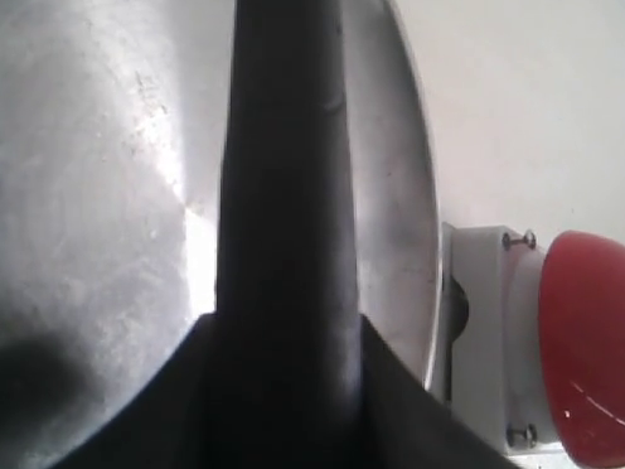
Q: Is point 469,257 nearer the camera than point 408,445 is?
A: no
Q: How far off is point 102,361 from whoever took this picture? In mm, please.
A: 126 mm
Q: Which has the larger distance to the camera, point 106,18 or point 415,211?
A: point 415,211
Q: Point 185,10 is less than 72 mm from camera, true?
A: no
